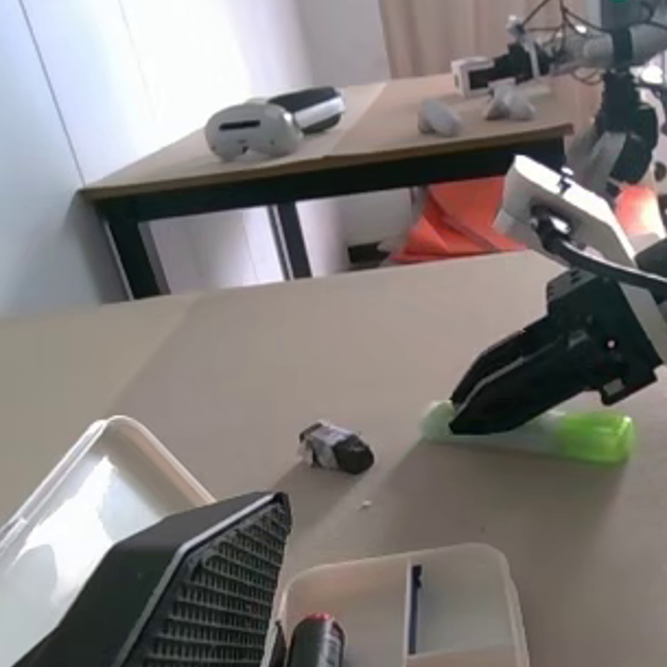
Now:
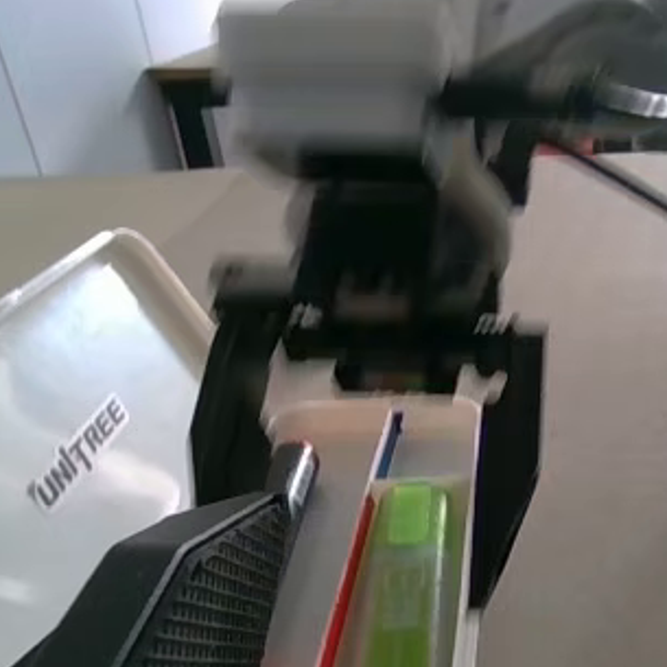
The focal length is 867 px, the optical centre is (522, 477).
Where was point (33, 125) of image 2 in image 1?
out of view
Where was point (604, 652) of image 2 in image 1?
out of view
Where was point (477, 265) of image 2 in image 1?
moved
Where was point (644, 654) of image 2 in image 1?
out of view
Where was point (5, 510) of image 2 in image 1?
out of view
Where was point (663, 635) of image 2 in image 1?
out of view
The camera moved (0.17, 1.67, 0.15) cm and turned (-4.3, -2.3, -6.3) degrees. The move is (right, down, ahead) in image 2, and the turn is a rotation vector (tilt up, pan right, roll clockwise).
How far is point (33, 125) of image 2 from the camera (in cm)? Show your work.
In image 1: out of view, so can't triangulate
Depth by eye ≈ 92.5 cm
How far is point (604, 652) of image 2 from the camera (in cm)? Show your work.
In image 1: out of view, so can't triangulate
Depth by eye ≈ 26.1 cm
